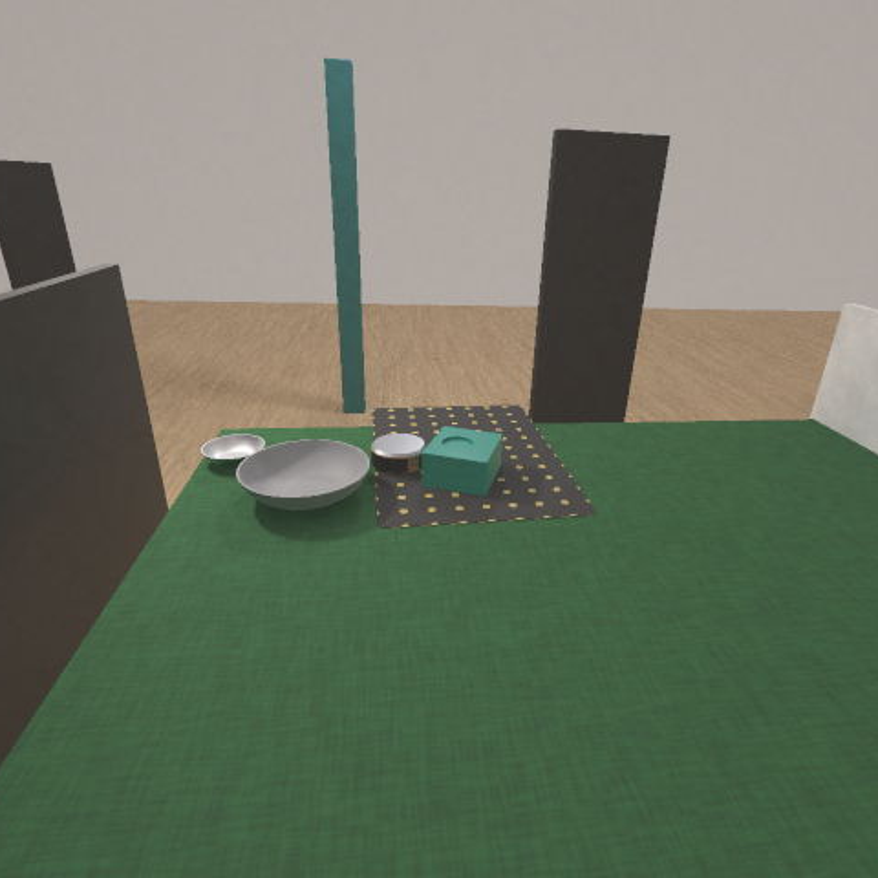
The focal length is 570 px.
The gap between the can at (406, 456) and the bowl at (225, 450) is 16 centimeters.
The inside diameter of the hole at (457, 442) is 5 centimeters.
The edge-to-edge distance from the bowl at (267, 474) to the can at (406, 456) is 3 centimeters.
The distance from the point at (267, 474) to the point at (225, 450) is 13 centimeters.
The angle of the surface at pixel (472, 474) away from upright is 0°.
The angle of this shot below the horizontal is 24°.
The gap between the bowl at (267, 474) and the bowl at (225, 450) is 4 centimeters.
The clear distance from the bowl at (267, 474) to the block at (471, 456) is 7 centimeters.
